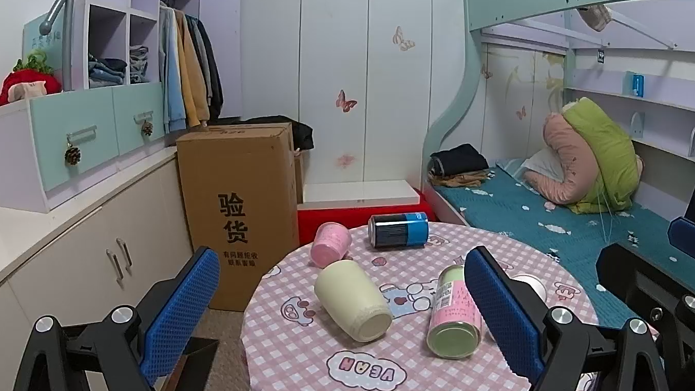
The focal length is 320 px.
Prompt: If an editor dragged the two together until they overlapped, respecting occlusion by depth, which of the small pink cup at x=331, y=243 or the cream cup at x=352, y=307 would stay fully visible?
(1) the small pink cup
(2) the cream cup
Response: 2

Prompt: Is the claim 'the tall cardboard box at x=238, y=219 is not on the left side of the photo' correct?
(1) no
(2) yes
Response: 1

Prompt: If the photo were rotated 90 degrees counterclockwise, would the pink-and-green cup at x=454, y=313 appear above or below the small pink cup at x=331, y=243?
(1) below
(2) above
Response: 2

